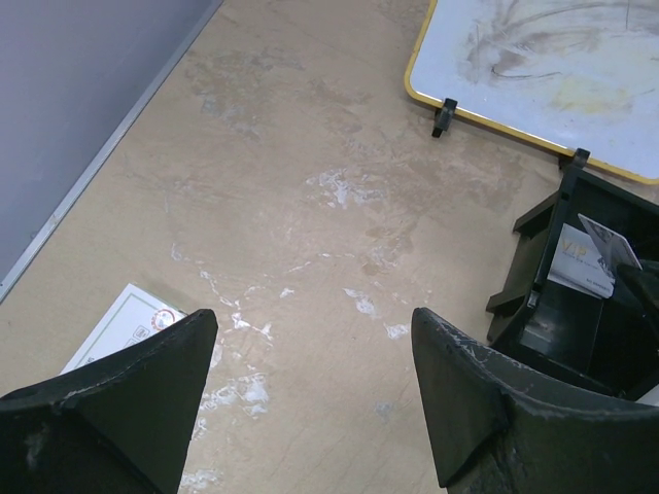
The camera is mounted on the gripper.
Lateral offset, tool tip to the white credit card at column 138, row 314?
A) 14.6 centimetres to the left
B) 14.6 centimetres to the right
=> A
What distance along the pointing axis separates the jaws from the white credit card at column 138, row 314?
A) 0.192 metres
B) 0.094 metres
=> B
